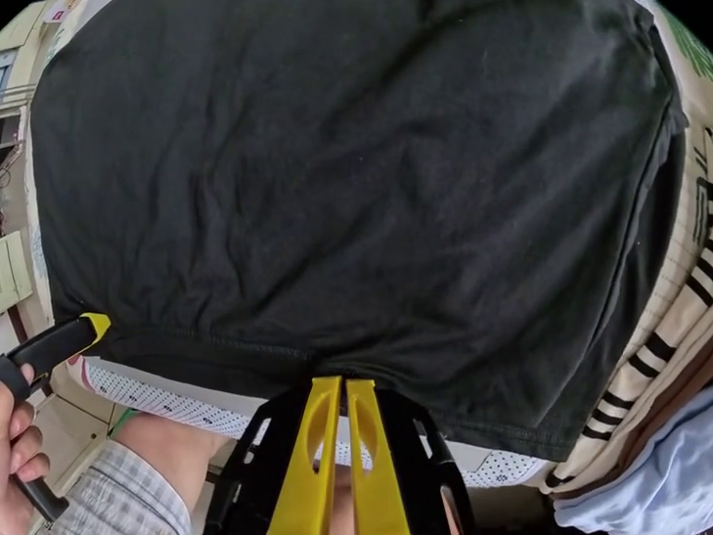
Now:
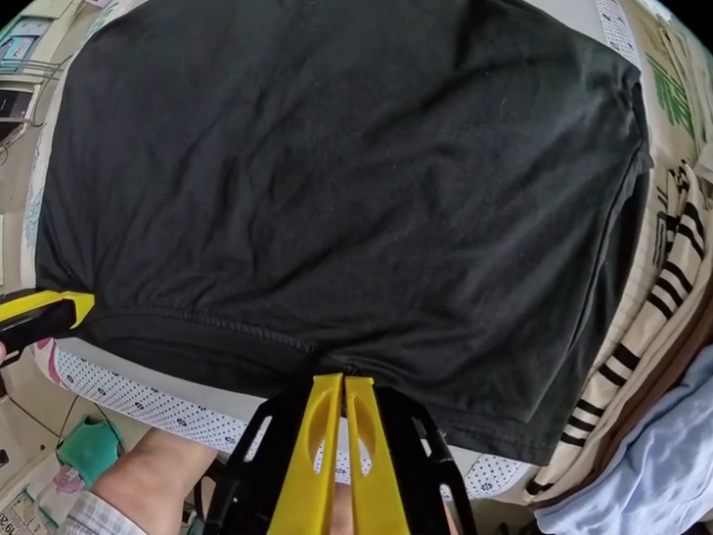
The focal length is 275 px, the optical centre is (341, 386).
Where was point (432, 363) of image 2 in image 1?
[431, 366]
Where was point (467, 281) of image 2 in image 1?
[463, 279]
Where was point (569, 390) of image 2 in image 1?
[592, 386]
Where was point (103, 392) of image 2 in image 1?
[134, 399]
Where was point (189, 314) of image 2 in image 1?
[191, 331]
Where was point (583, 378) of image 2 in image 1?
[609, 371]
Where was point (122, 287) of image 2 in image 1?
[130, 309]
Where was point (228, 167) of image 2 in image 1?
[194, 187]
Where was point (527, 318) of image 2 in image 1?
[538, 315]
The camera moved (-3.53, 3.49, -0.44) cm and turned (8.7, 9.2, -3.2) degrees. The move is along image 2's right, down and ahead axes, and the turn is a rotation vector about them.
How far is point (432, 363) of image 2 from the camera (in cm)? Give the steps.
In image 1: (431, 366)
Lens distortion: small
With the camera's turn undone = (431, 366) rotated by (-8.7, -9.2, 3.2) degrees = (384, 412)
Disparity in y = 412 - 363 = 49 px
Pixels from centre = 412 - 386 = 26 px
Depth = (focal length * move down - pixels from centre * move ahead) / disparity = (275 * 3.49 - 26 * (-0.44)) / 49 = (959.75 - (-11.44)) / 49 = 971.19 / 49 = 19.8 cm
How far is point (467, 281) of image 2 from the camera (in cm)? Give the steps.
In image 1: (463, 279)
Lens distortion: too large to triangulate
Depth by eye ~ 16.4 cm
